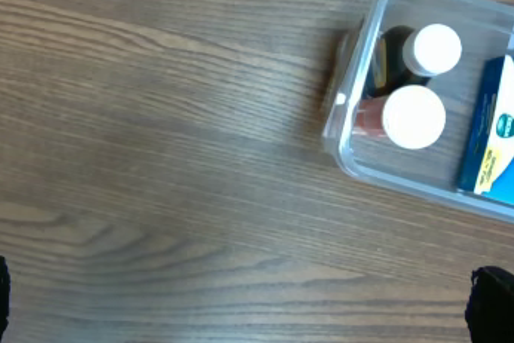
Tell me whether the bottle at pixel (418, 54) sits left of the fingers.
No.
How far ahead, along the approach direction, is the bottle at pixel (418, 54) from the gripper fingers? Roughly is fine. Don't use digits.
Twenty centimetres.
